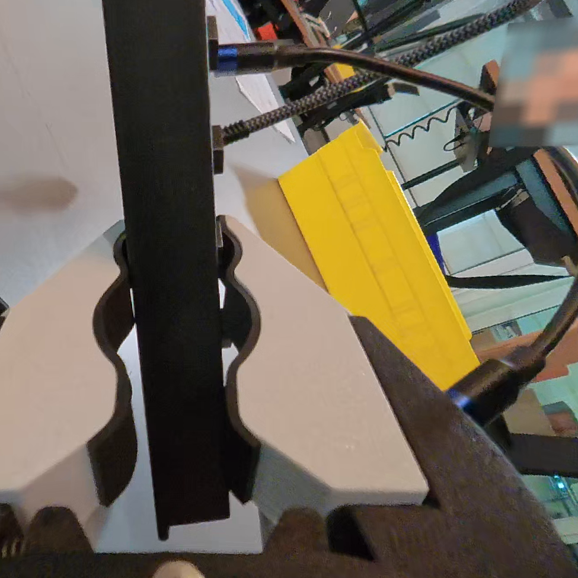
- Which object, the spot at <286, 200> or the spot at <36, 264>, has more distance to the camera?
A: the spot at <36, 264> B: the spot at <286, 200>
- B
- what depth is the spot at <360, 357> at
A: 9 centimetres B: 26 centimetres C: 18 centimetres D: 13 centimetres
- A
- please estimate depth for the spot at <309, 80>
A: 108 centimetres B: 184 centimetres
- B
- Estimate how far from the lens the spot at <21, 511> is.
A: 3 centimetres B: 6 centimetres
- B
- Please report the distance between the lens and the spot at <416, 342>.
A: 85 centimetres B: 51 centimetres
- B
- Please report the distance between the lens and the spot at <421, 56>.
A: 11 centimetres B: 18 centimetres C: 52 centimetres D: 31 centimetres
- B
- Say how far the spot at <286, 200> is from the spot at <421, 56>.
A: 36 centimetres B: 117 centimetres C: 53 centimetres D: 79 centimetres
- A
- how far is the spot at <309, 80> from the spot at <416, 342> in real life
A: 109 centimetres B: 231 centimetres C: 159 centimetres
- C
